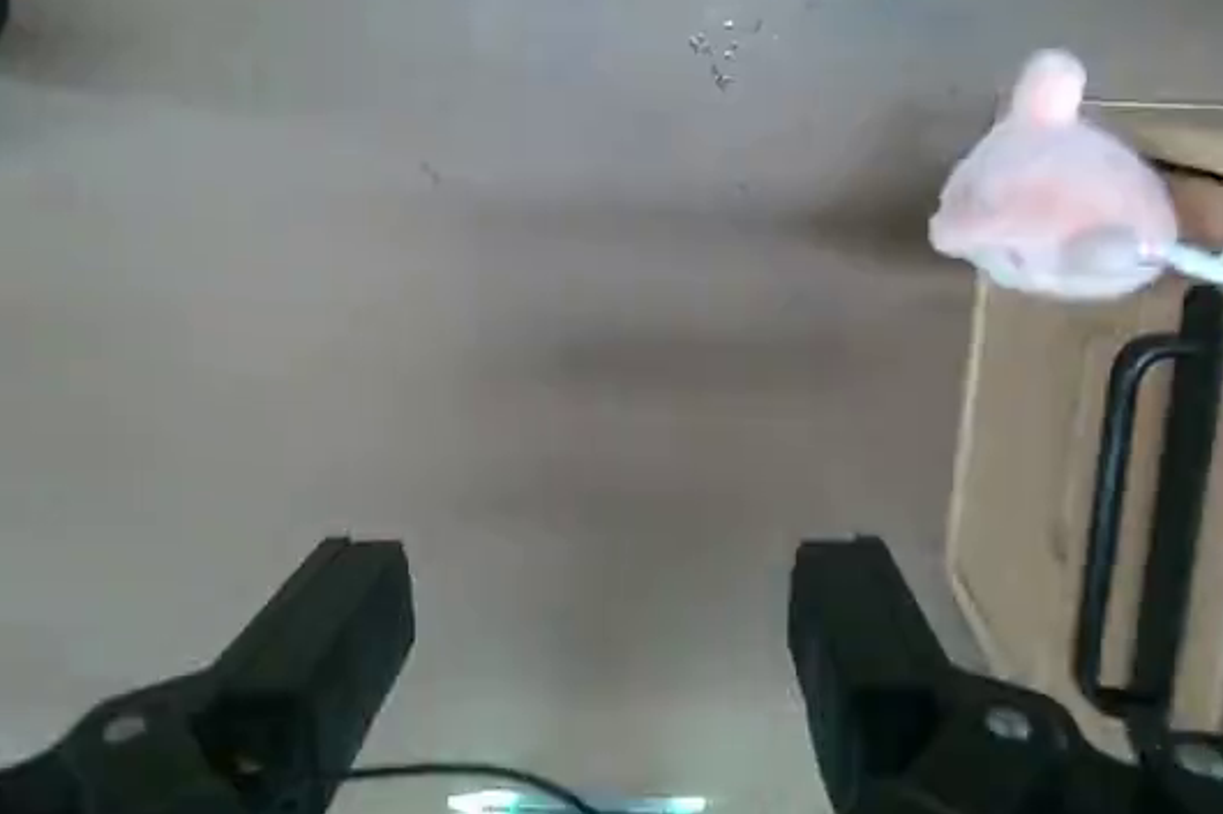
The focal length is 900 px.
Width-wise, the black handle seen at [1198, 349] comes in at 0.041m.
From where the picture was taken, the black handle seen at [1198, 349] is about 0.342m away.
